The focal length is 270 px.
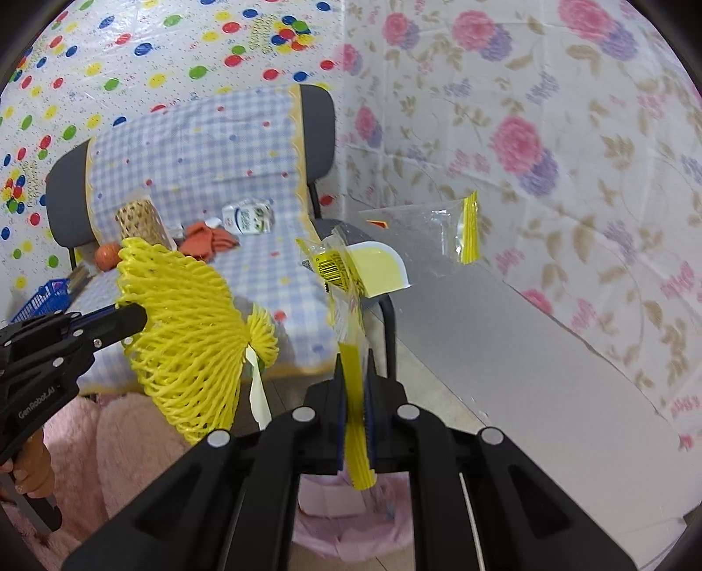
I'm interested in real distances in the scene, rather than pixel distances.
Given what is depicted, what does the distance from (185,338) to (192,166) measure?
521 millimetres

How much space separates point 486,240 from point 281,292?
419 millimetres

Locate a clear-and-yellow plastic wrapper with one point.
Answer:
[351,281]

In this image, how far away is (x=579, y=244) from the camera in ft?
1.063

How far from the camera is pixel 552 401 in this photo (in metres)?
0.431

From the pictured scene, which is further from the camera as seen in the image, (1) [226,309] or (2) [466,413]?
(2) [466,413]

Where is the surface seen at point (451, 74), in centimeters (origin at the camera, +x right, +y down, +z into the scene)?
(21.5, -47.2, 40.1)

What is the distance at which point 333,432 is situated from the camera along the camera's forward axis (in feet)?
0.240

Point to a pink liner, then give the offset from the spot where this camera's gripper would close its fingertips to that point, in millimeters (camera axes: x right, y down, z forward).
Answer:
(351, 527), offset (1, 396, 239)

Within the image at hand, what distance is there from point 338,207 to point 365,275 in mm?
904

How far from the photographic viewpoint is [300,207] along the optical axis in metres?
0.623

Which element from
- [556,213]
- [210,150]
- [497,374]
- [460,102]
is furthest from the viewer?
[497,374]

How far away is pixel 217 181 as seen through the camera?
20.77 inches

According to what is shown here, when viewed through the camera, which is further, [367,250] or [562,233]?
[562,233]

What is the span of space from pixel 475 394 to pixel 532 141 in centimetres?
63.5

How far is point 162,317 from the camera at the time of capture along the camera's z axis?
151 mm

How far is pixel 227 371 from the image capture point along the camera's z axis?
19.0cm

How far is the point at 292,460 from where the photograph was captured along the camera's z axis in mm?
60

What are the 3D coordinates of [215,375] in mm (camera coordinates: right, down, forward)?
(-100, 59, 177)
